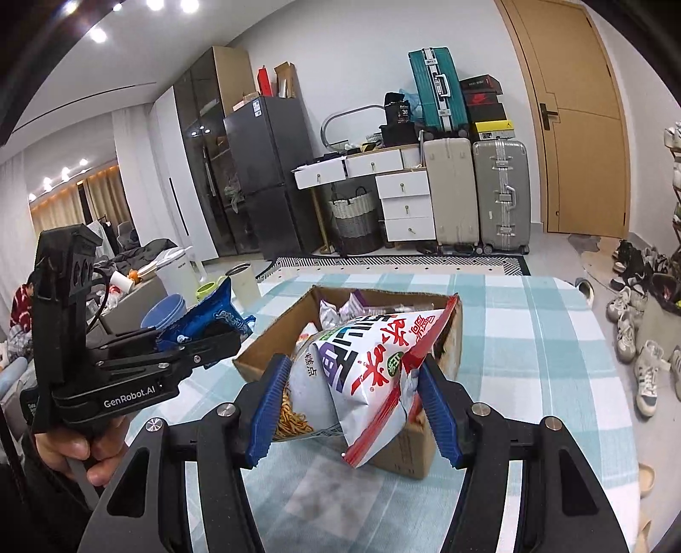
Could you estimate how far the white-and-red noodle-snack packet at 366,366 is from the camera in inches? Digits only.
Answer:
4
Could you estimate how far the open cardboard box at 430,451 is from the camera in inches? Digits only.
Answer:
7
Could you estimate how far the spot at 482,222 is from the camera in inches? Digits only.
Answer:
63
Could you estimate how far the spot at 289,406 is from the camera in inches? Digits only.
Answer:
4
Could you estimate how far the spot at 284,207 is from the camera in inches? Digits only.
Answer:
86
Could you estimate how far the spot at 334,263 is from the camera in inches? Digits only.
Answer:
84
